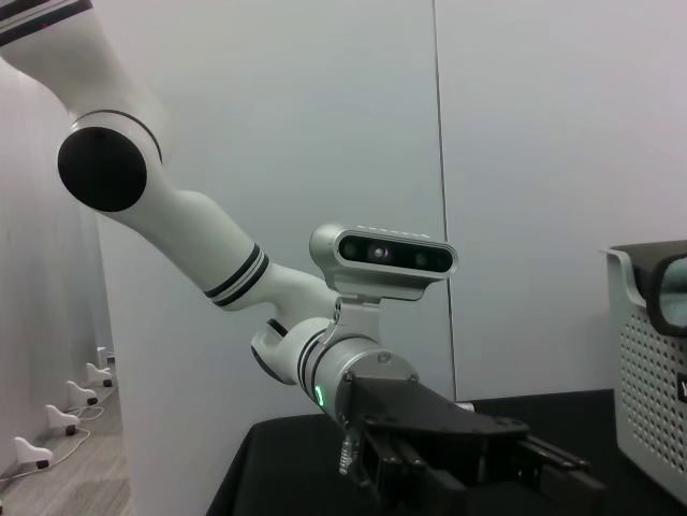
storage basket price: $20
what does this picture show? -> a white robot arm with a camera and a black gripper reaches over a black-covered surface, with a pale perforated basket off to the right.
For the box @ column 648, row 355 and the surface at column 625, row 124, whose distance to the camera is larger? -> The surface at column 625, row 124.
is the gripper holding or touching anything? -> the gripper on the arm in view doesn't seem to be holding anything.
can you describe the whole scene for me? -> a white robot arm with black bands comes in from the upper left, carrying a silver camera and a dark gripper at its end. behind it are plain pale wall panels, and a light perforated basket with something dark draped over its edge sits on the right. on the left there's a narrow gap with a wood-look floor, white support feet and a cable.
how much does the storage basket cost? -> it costs $20.
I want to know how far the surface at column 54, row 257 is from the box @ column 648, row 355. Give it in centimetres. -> 234.4 centimetres.
